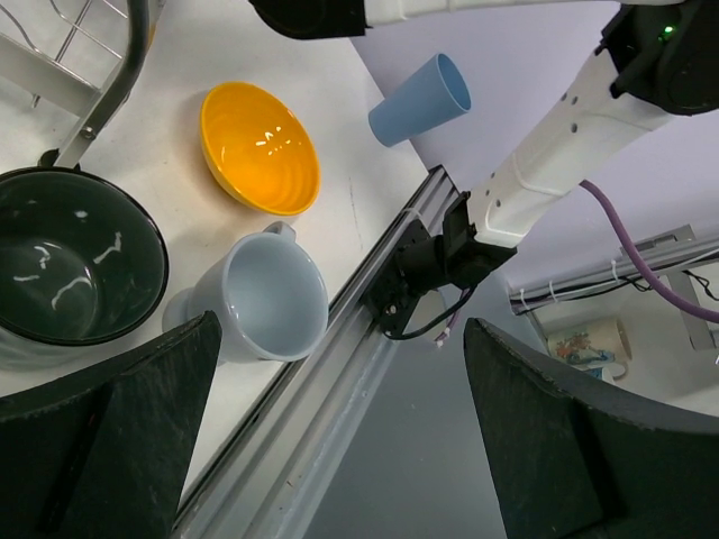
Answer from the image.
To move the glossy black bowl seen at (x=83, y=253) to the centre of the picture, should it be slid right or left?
right
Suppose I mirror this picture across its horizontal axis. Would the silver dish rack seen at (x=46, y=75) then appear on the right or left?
left
